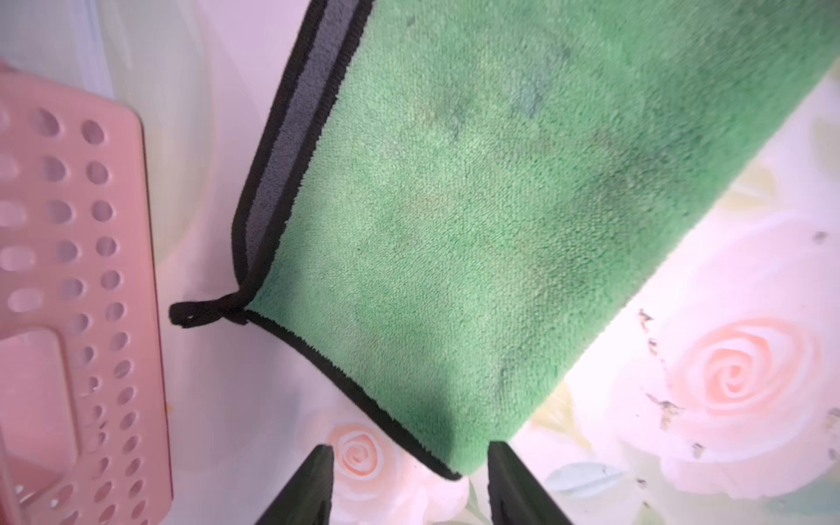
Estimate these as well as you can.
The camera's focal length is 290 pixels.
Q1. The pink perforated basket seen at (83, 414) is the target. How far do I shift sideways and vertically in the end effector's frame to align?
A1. Go 15.2 cm to the left and 2.7 cm down.

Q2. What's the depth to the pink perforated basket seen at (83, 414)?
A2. 13.4 cm or so.

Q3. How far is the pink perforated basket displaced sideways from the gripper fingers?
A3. That's 15.2 cm to the left.

